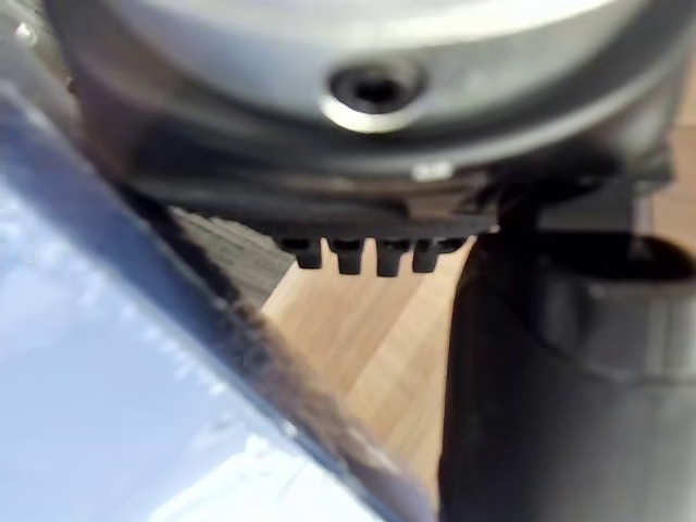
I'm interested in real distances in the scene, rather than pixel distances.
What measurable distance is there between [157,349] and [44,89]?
4.08 inches

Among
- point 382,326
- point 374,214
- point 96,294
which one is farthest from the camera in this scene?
point 382,326

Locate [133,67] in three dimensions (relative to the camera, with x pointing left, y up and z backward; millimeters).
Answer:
(29, 28, -41)

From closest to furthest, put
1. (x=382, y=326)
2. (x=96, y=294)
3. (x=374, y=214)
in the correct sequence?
1. (x=374, y=214)
2. (x=96, y=294)
3. (x=382, y=326)

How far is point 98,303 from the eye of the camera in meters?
0.116

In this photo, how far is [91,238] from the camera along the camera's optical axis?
4.48 inches

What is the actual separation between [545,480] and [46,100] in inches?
6.60

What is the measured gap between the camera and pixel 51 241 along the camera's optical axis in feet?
0.334

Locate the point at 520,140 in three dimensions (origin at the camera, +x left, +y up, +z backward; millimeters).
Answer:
(-21, 19, -43)

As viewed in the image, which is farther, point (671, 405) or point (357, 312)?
point (357, 312)

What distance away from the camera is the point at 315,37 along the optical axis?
37 mm

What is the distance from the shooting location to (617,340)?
0.131 feet

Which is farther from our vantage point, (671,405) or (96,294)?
(96,294)

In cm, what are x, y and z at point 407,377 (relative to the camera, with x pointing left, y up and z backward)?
(-5.7, -12.4, -41.9)

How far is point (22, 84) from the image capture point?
0.323ft

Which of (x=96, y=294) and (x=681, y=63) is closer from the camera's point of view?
(x=681, y=63)

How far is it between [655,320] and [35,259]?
15.5 centimetres

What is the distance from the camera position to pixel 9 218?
0.089 meters

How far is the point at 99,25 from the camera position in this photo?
3.8 centimetres

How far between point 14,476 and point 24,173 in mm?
126

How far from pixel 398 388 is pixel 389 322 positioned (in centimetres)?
8.7

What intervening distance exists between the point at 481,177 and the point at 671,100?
3.1 cm

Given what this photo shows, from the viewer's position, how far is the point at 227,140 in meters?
0.045
